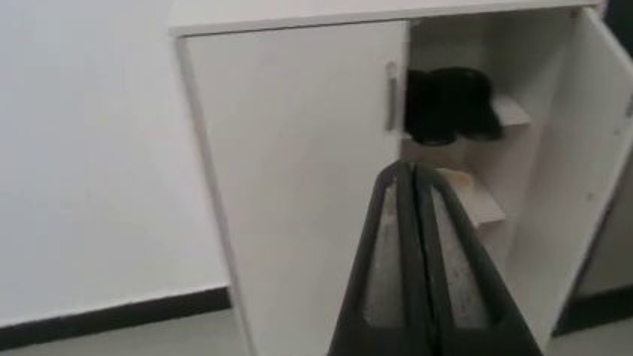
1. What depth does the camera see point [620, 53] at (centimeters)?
50.8 centimeters.
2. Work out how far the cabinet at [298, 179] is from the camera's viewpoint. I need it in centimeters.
59.0 centimeters.
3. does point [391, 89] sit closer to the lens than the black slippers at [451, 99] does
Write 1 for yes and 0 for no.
1
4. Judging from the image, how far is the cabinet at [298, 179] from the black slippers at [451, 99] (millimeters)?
277 millimeters.
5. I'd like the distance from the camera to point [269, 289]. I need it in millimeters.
691 millimeters.
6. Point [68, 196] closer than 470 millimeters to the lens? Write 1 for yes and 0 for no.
0
